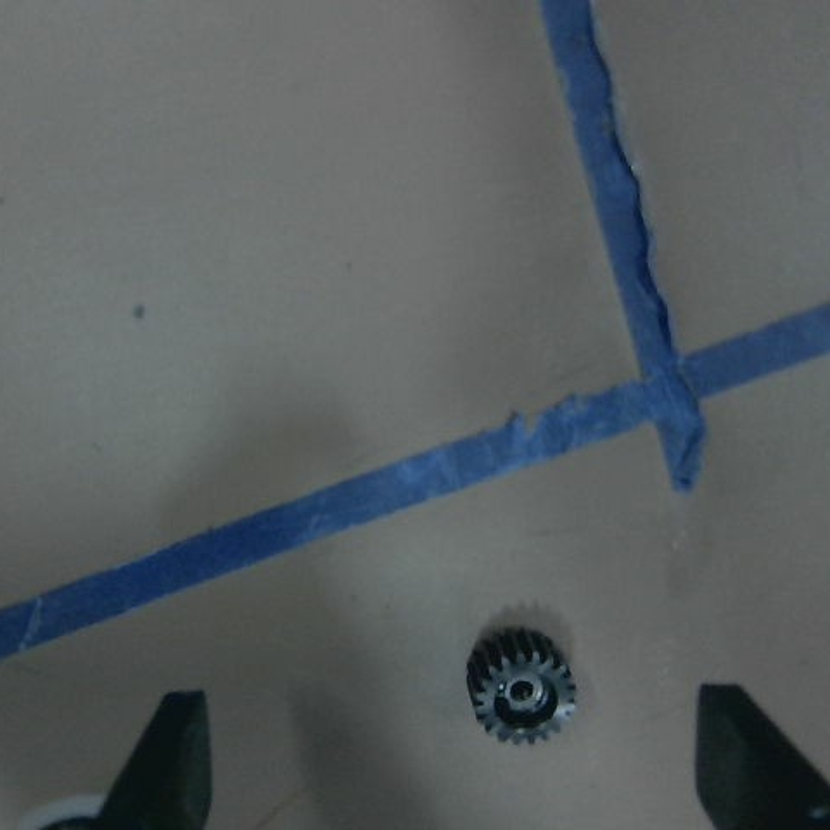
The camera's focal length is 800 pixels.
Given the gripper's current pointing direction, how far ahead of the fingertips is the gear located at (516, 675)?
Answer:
0.4 inches.
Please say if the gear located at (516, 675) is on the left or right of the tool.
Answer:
For the gear located at (516, 675), it's right.
